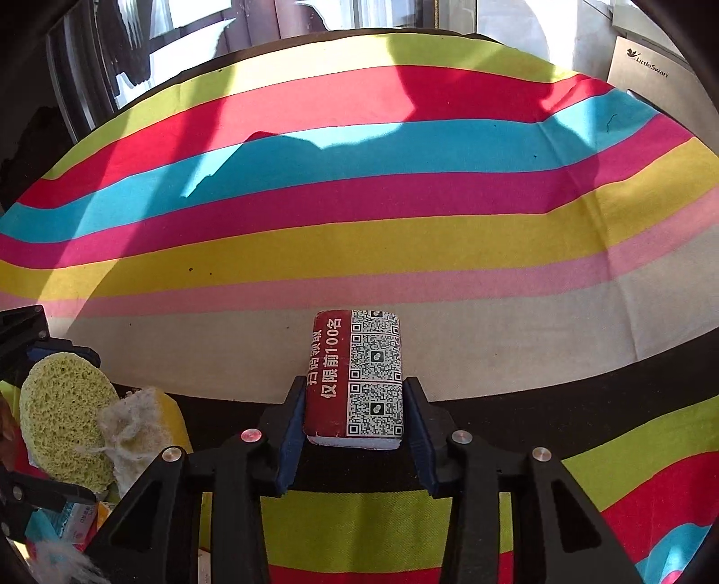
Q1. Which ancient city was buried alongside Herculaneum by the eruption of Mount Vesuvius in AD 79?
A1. Pompeii.

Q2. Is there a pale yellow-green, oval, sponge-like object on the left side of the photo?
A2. Yes, there is.

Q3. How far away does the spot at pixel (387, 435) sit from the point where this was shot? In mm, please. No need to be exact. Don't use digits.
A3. ninety-three millimetres

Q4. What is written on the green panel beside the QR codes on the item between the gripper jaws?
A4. The panel is red, not green.

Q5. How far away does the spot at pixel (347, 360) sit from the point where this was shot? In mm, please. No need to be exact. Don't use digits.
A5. one hundred eight millimetres

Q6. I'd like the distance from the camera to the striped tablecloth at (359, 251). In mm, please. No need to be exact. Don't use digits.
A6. one hundred seventy-seven millimetres

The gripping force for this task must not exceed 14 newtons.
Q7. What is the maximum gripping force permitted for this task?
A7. The maximum permitted gripping force is 14 newtons.

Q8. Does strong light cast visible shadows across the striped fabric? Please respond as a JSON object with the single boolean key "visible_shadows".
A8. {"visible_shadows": true}

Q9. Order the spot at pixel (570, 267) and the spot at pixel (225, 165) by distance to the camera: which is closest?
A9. the spot at pixel (570, 267)

